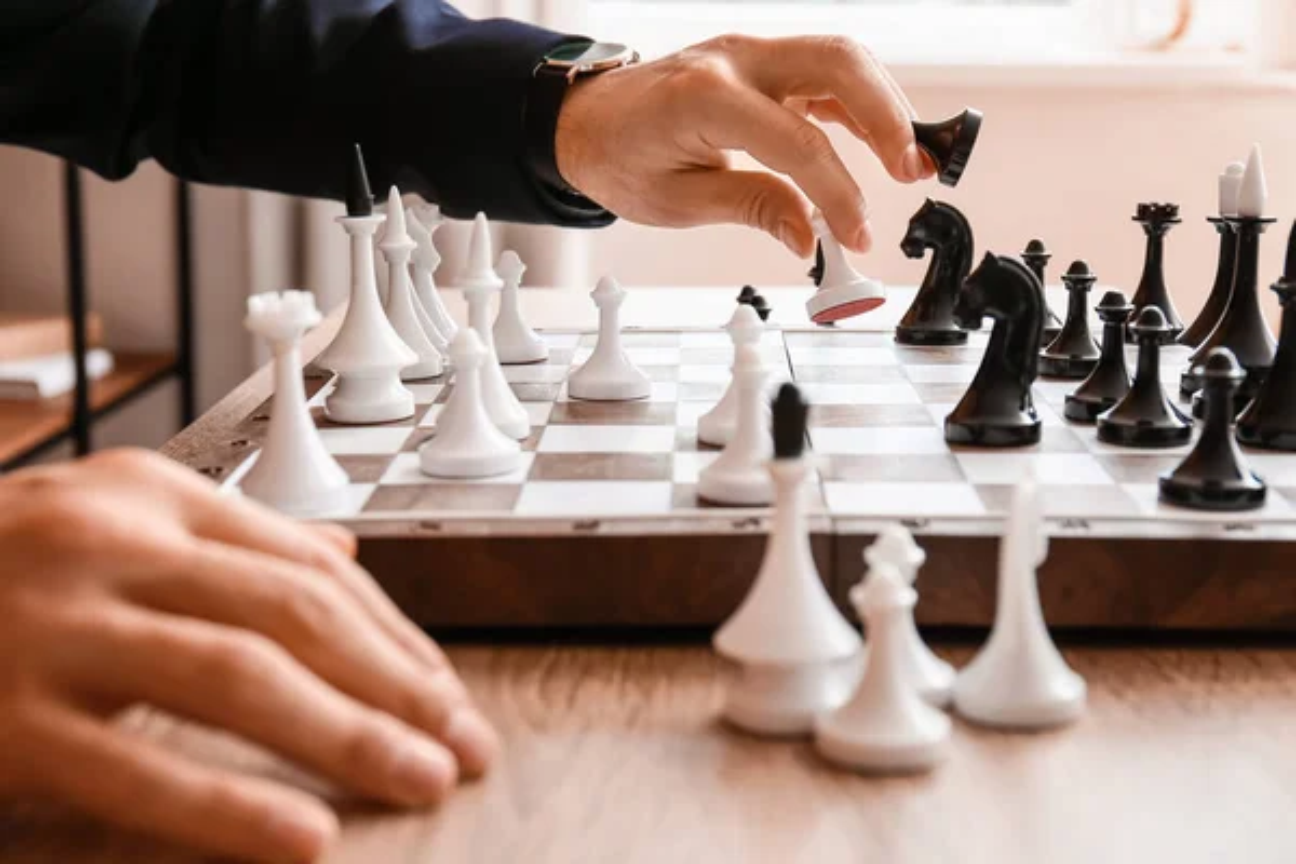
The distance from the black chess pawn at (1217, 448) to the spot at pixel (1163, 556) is 5.5 centimeters.
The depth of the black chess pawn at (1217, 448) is 80.5 centimeters.
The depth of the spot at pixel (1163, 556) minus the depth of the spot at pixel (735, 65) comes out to -24.3 centimeters.
